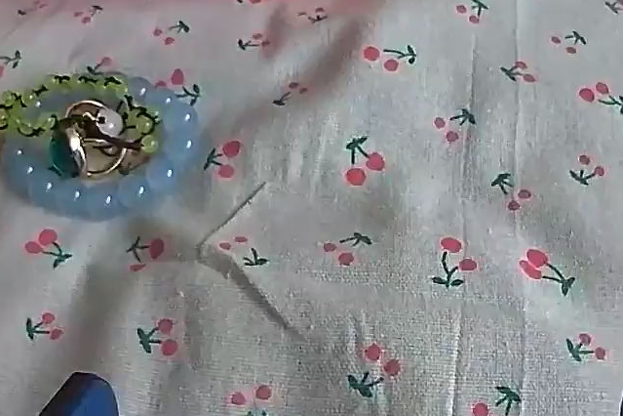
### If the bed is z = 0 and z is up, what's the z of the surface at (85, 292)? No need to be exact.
0 millimeters.

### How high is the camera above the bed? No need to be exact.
153 millimeters.

